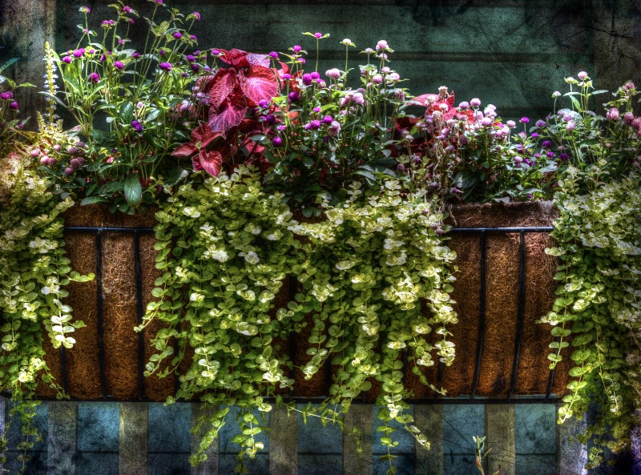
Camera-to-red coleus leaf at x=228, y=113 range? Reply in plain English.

The z-distance from the camera to the red coleus leaf at x=228, y=113 is 4.1 feet.

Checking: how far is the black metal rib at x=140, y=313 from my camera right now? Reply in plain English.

The black metal rib at x=140, y=313 sits 4.1 feet from the camera.

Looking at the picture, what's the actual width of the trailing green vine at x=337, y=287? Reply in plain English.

From the image, the width of the trailing green vine at x=337, y=287 is estimated at 1.3 feet.

